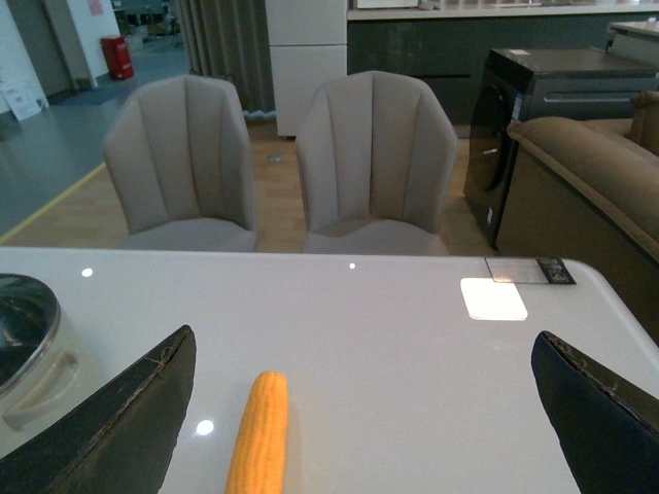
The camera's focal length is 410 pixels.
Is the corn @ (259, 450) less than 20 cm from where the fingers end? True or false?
false

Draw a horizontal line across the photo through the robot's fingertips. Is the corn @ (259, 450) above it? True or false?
False.

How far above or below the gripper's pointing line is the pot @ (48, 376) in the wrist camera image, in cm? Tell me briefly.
21.7 cm down in the tool frame.

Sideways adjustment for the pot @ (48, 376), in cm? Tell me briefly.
Estimate: 26.8 cm to the left.

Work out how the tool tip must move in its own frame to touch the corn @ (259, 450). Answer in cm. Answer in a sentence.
You'd move 7.2 cm to the left, 27.3 cm down and 15.5 cm forward.

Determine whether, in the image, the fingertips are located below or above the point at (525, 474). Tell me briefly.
The fingertips appear above the point at (525, 474) in the image.

